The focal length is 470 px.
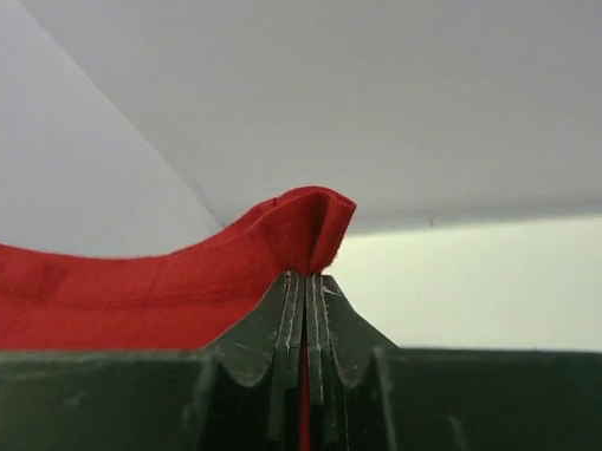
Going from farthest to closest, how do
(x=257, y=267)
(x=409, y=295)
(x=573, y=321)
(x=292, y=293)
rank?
(x=409, y=295) > (x=573, y=321) > (x=257, y=267) > (x=292, y=293)

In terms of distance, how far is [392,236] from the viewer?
847 millimetres

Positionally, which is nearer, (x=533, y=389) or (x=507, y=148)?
(x=533, y=389)

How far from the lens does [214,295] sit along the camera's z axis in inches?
7.60

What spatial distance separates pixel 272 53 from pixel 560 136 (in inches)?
16.71

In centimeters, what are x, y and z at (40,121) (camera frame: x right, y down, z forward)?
(-47.2, -19.0, 83.7)

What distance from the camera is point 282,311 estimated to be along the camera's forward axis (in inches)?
4.20

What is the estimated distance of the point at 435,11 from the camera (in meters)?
0.549

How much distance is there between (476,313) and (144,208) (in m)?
0.692

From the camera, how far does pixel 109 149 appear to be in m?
0.938

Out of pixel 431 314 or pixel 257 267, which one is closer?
pixel 257 267

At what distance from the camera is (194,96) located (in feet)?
2.740

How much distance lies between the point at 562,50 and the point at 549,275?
0.295 metres

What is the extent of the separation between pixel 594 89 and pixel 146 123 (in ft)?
2.597

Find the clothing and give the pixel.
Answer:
(110, 291)

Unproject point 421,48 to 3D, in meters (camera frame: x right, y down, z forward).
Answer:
(0.157, -0.231, 0.594)

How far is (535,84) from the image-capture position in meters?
0.573

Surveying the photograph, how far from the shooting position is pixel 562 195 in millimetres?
692
